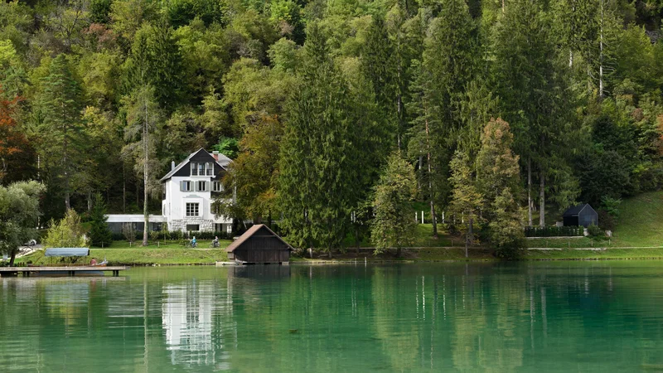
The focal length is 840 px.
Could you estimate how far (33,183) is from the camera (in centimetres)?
7294

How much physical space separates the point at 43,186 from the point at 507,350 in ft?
184

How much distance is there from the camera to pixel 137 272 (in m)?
72.3

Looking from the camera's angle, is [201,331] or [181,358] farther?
[201,331]

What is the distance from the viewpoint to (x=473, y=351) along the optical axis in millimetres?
27719

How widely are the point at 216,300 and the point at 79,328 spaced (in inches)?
449

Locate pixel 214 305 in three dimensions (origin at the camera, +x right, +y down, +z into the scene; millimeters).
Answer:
(-5812, 5894, 41875)

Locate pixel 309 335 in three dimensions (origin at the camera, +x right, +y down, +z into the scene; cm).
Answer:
(-82, 558, 3169)

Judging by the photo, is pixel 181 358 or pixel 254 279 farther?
pixel 254 279

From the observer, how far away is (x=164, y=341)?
30375mm

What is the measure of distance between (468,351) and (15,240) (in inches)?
1973

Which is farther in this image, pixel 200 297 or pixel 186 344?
pixel 200 297

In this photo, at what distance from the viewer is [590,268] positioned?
7250cm

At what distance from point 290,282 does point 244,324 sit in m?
24.9

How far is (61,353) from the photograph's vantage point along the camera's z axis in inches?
1093

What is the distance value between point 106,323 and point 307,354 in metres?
11.8

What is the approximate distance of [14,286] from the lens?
57.2 metres

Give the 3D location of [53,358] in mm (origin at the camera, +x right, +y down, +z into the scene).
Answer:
(-8818, 5454, 26797)

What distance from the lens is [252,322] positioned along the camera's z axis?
35500mm

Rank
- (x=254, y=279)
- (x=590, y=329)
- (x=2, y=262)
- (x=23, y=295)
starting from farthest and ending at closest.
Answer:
(x=2, y=262)
(x=254, y=279)
(x=23, y=295)
(x=590, y=329)

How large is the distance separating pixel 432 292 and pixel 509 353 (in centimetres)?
2216

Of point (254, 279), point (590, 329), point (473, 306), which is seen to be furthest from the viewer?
point (254, 279)

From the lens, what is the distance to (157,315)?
125 feet
